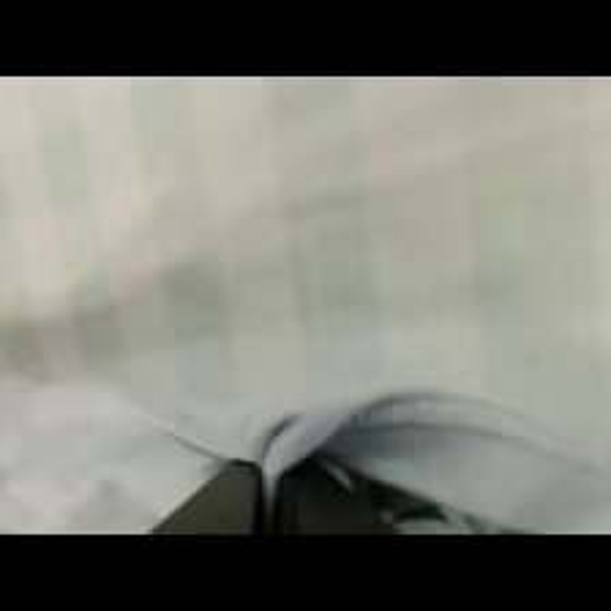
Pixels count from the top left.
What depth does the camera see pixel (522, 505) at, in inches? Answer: 9.2 in
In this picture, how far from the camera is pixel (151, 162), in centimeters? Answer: 29.9 cm
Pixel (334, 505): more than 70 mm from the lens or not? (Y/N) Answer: Y
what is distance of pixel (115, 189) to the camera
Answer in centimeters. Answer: 31.7 cm
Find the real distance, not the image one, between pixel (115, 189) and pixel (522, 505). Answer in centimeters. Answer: 23.5 cm
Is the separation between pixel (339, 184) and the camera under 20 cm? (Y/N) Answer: N
